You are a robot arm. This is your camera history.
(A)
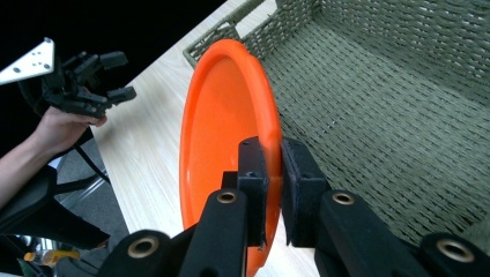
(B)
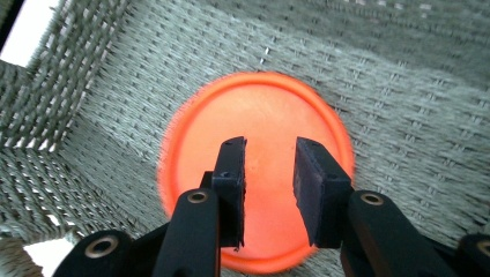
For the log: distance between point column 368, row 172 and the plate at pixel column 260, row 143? Approximately 3.1 inches
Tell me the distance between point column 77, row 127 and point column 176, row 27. Approximately 6.5 inches
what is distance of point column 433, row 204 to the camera Approximately 6.3 inches
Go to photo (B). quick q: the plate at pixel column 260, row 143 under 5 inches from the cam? No
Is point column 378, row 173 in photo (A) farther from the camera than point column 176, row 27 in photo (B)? Yes
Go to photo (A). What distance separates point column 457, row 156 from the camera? Approximately 11.1 inches
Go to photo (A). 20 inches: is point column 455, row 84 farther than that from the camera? No
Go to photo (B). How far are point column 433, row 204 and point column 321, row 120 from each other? Approximately 3.5 inches
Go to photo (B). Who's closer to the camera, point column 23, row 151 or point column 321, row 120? Point column 321, row 120
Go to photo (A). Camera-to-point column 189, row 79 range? Approximately 20.6 inches
